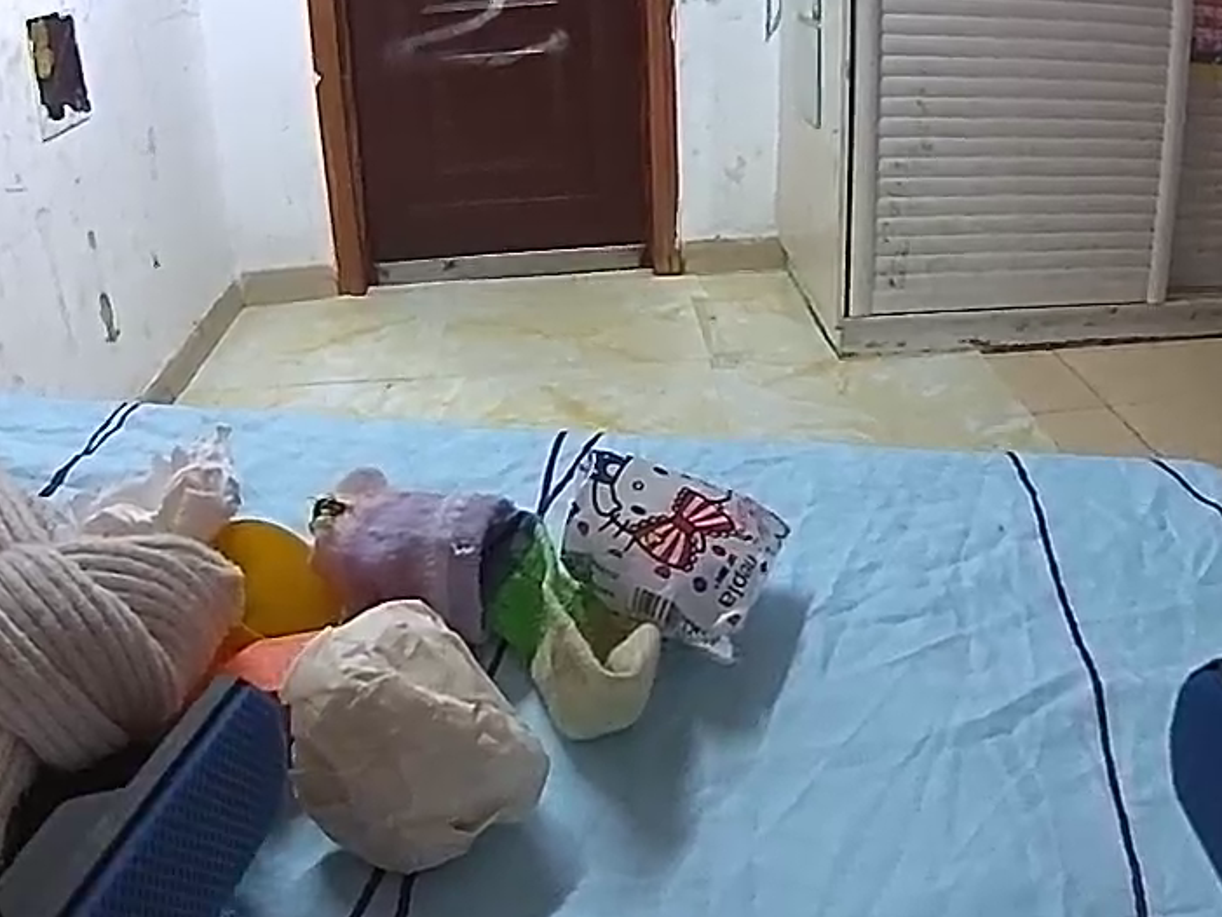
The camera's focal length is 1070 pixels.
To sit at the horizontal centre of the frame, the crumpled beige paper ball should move right.
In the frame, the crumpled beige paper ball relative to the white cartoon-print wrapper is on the left.
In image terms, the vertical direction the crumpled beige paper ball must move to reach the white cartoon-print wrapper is up.
